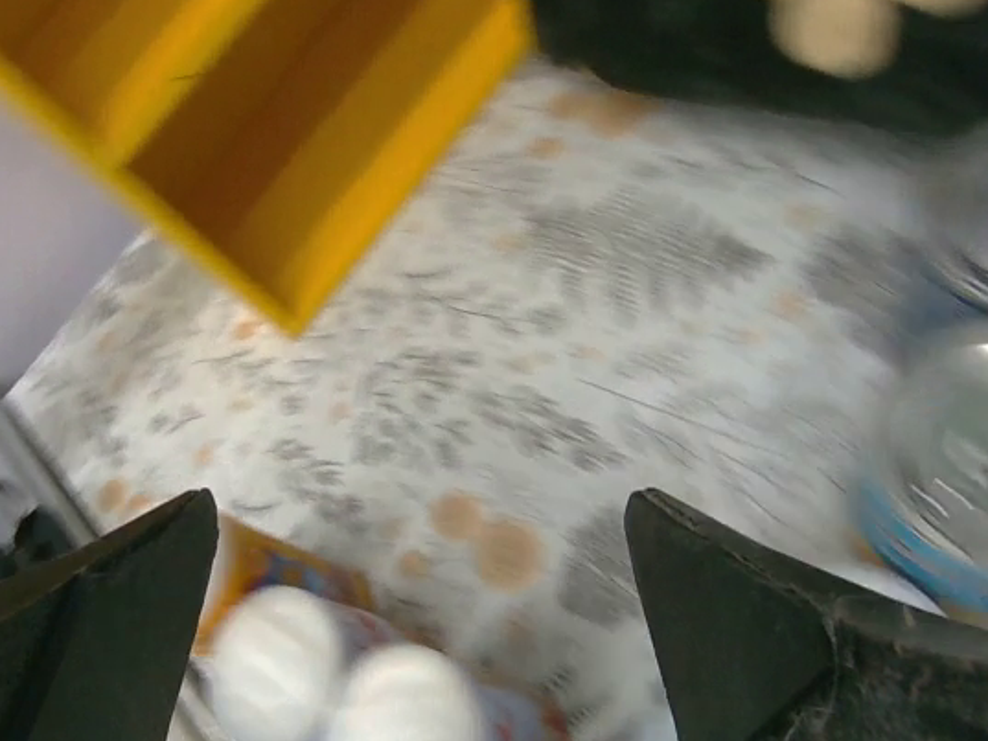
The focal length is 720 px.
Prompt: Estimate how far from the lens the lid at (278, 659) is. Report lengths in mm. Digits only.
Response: 287

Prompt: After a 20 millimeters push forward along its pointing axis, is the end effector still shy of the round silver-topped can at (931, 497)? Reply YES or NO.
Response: YES

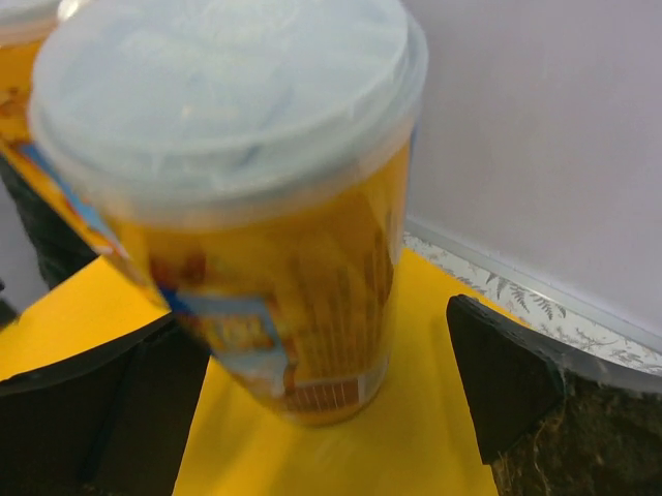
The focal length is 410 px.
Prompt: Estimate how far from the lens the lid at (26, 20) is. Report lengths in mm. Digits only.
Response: 95

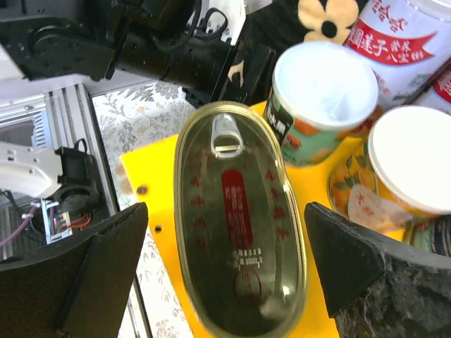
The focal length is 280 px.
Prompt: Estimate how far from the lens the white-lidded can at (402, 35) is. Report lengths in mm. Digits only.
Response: 153

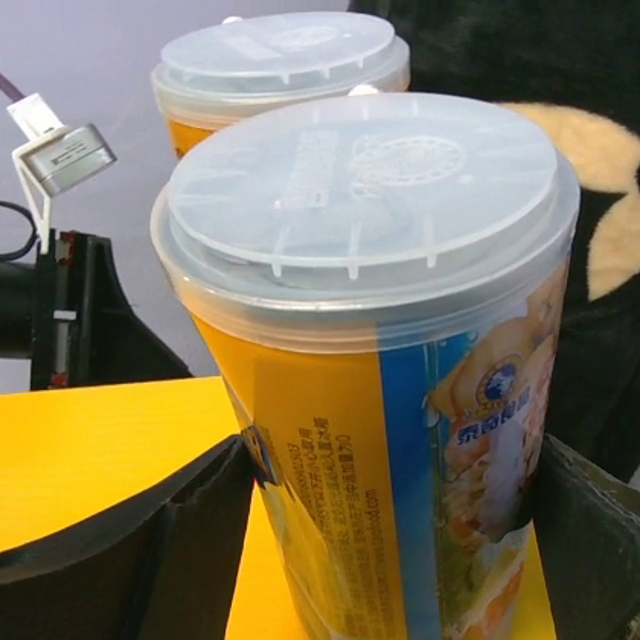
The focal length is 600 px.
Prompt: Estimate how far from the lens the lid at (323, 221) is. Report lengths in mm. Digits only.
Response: 82

